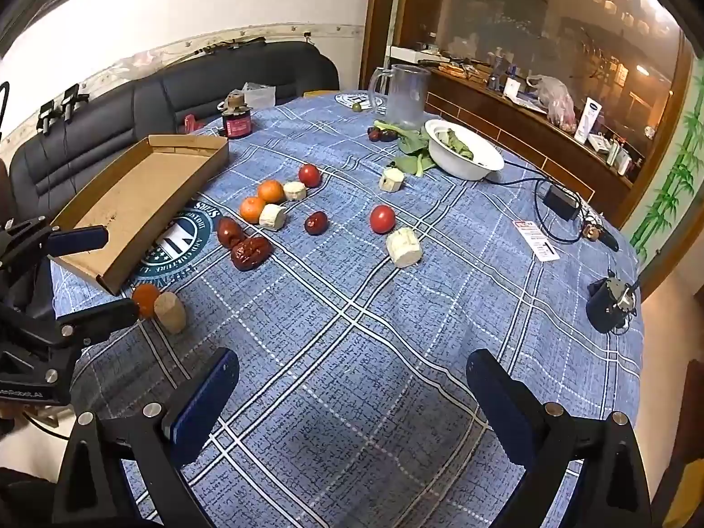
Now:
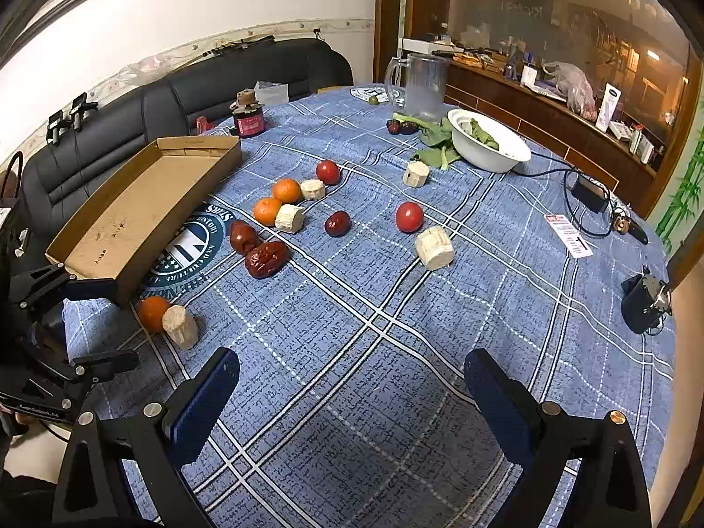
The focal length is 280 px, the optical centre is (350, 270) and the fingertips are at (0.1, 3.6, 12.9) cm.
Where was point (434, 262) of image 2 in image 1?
[402, 260]
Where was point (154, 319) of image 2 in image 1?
[145, 305]
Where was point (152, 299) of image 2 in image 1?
[142, 287]
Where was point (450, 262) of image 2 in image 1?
[418, 261]
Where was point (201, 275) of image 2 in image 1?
[189, 266]
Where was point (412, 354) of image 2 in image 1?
[380, 340]
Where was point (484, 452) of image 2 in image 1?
[447, 432]
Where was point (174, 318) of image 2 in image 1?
[164, 303]
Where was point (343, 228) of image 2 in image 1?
[321, 227]
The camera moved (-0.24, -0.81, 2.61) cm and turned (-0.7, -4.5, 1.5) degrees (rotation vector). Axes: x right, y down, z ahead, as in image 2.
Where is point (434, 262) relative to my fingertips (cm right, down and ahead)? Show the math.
In image 1: (402, 260)
Lens distortion: small
With the camera's turn undone = (402, 260) rotated by (0.7, 4.5, -1.5) degrees = (425, 255)
Shift in x = 425 - 434 = -9 px, too small to triangulate
Depth by eye: about 25.2 cm
Right of the camera: about 7.8 cm
Down from the camera: about -0.8 cm
From the fingertips = (right, down, depth) - fingertips = (7.8, -0.8, 25.2) - (0.1, 3.6, 12.9) = (7.7, -4.4, 12.3) cm
Between the fingers? no
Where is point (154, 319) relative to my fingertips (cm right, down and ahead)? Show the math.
In image 1: (145, 305)
Lens distortion: too large to triangulate
Depth by eye: about 19.7 cm
Right of the camera: about -17.1 cm
Down from the camera: about 4.2 cm
From the fingertips = (right, down, depth) - fingertips = (-17.1, 4.2, 19.7) - (0.1, 3.6, 12.9) = (-17.2, 0.6, 6.8) cm
Between the fingers? no
